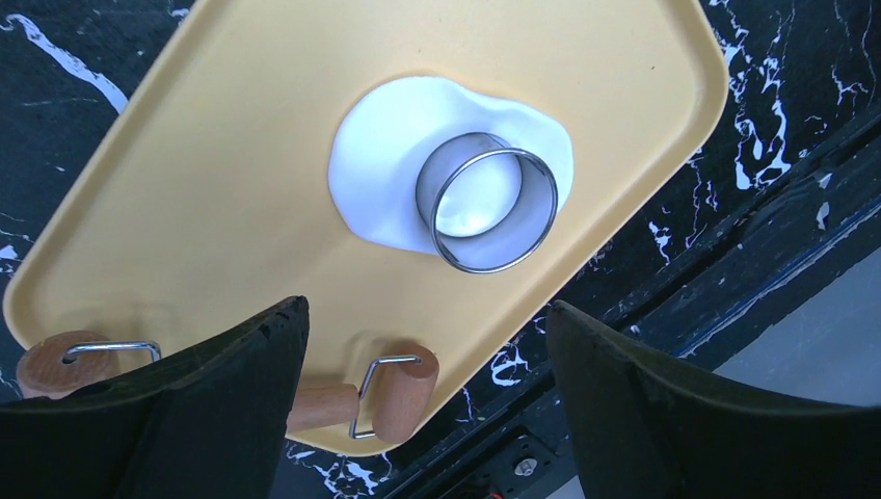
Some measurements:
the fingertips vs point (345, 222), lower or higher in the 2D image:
lower
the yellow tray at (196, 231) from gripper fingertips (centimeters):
11
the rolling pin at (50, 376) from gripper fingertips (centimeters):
14
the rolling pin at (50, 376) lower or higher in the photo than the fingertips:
lower
